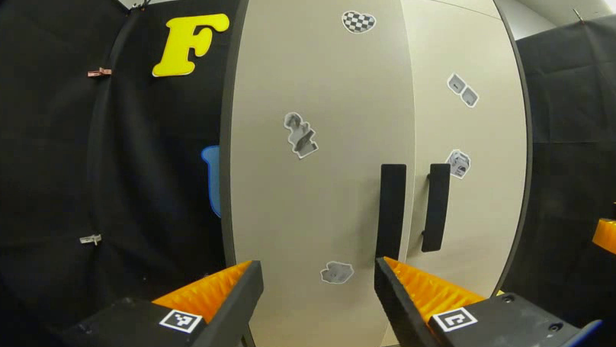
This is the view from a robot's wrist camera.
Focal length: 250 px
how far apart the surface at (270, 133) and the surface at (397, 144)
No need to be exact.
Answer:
The segment joining the surface at (270, 133) and the surface at (397, 144) has a length of 17 centimeters.
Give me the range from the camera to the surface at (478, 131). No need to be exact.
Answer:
In camera coordinates, the surface at (478, 131) has a depth of 32 centimeters.
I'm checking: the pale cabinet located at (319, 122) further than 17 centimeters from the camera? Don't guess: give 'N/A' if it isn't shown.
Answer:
Yes.
